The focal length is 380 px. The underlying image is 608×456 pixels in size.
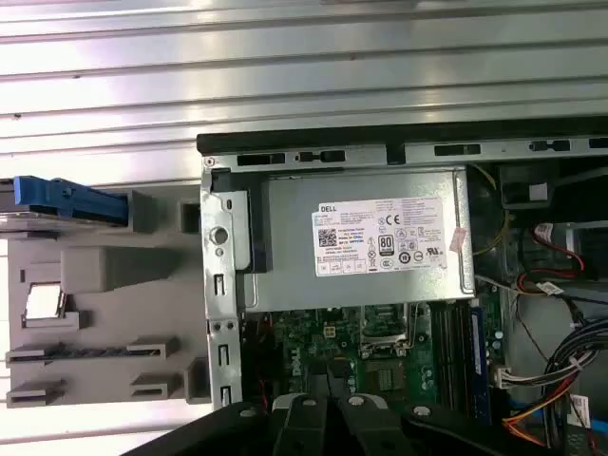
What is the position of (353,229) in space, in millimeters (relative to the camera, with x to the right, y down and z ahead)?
(30, -2, 221)

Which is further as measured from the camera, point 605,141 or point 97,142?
point 97,142

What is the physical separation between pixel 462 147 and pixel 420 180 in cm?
2.9

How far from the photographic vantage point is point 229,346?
0.204m

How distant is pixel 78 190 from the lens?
25.8 cm

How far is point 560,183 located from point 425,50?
192mm

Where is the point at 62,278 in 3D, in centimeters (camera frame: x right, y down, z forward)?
(-14.7, 2.9, 23.0)

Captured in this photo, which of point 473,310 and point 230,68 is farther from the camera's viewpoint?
point 230,68

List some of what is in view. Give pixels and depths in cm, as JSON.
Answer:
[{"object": "disk", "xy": [67, 199], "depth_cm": 24.6}]

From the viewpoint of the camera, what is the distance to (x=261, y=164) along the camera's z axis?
21.2 cm

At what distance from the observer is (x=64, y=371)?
359 millimetres

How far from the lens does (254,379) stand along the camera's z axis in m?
0.225

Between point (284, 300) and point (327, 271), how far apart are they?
0.030 metres

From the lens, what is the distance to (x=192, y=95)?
1.253ft

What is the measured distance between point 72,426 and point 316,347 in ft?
0.831

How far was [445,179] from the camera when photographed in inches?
8.76

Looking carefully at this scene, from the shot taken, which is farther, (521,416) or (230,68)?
(230,68)

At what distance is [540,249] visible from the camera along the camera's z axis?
34.0 cm
